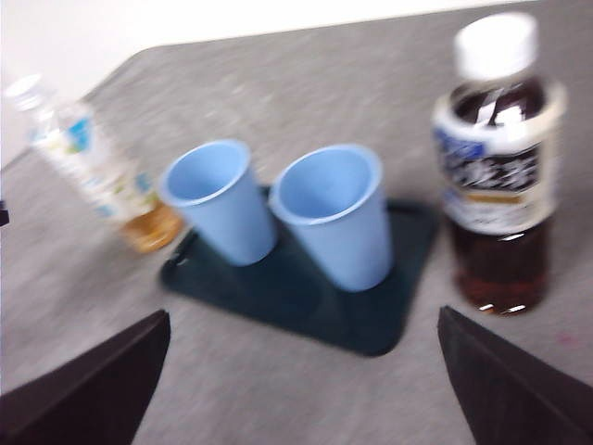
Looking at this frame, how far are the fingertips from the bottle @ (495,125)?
14.1 centimetres
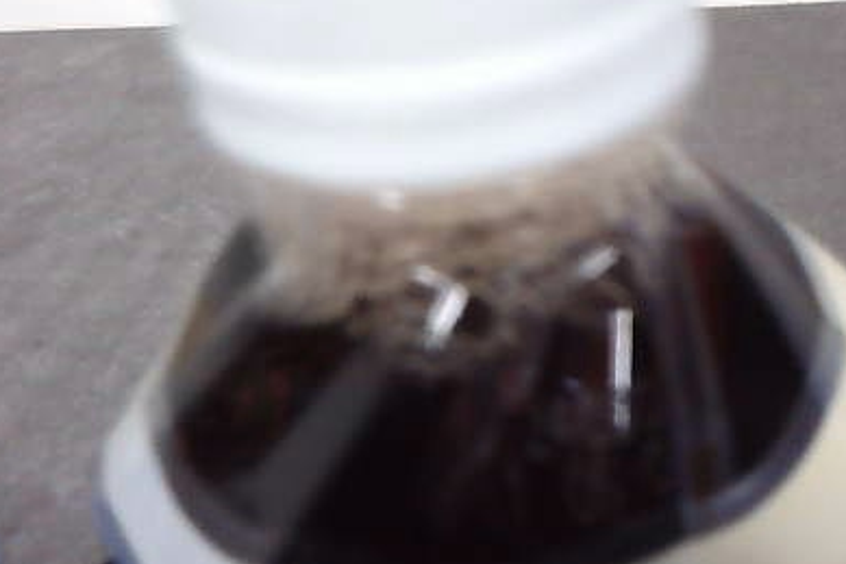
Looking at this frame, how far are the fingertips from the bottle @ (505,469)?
6.0 centimetres
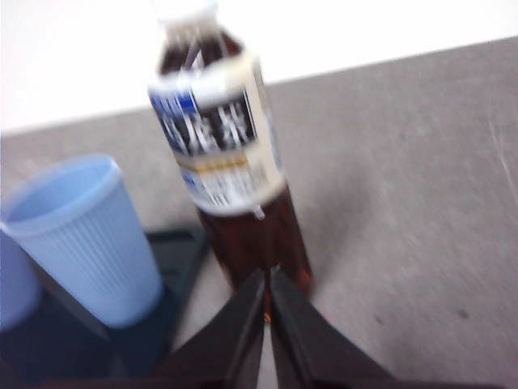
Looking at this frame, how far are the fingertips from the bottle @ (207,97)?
10.1 centimetres
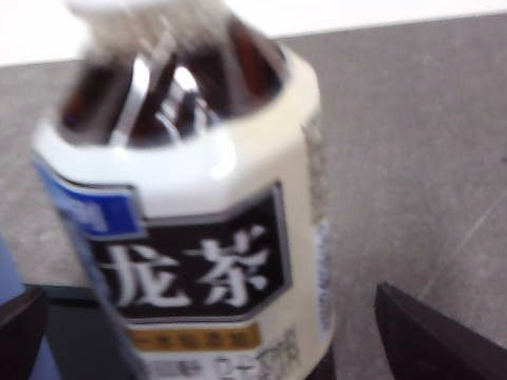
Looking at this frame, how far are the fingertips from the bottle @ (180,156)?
4.9 centimetres
